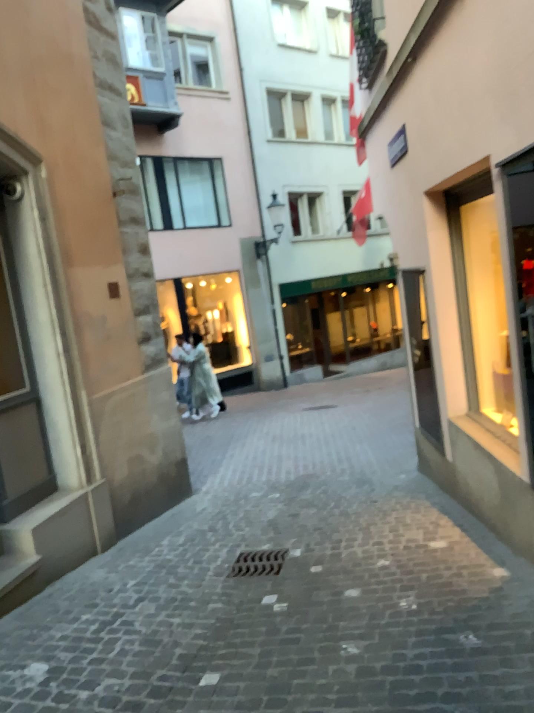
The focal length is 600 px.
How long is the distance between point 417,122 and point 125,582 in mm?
3750

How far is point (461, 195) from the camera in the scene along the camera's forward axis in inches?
163

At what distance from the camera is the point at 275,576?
383 cm

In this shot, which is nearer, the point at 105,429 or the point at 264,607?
the point at 264,607

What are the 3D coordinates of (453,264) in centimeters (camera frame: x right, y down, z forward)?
(145, -65, 463)

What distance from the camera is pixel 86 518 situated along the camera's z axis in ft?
14.8

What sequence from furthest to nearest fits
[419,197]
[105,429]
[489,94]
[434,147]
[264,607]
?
[105,429] > [419,197] > [434,147] > [264,607] > [489,94]

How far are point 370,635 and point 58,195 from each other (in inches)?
148

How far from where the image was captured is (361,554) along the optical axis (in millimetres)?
3957

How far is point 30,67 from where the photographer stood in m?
4.39

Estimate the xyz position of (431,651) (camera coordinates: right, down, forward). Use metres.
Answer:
(0.72, 1.32, 2.61)

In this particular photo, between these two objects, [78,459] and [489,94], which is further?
[78,459]

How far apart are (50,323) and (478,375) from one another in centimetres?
324

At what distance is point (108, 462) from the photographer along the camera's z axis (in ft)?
16.1

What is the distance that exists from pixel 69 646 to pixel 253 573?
1.26 m

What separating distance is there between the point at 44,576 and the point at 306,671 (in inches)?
84.2

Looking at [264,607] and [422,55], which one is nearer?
[264,607]

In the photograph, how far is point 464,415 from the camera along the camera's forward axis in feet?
15.2

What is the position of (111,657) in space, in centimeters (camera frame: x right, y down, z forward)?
(-76, 151, 294)

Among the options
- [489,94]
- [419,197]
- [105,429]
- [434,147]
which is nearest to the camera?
[489,94]

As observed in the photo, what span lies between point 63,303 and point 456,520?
331 cm

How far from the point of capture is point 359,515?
4770 millimetres

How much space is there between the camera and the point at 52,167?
4.61 metres
